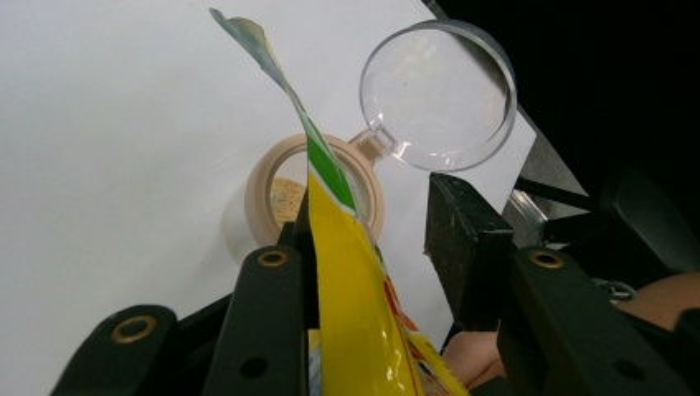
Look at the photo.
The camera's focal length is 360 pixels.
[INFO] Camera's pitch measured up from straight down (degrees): 31°
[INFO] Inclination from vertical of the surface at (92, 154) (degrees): 90°
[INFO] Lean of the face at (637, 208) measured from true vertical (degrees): 84°
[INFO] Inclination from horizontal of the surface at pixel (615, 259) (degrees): 78°
